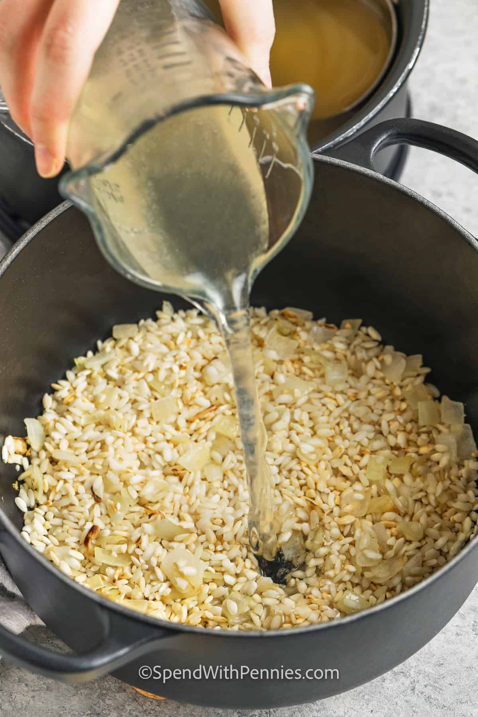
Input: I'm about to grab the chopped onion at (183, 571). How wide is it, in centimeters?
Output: 1.6
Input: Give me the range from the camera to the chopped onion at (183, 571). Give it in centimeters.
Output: 49.0
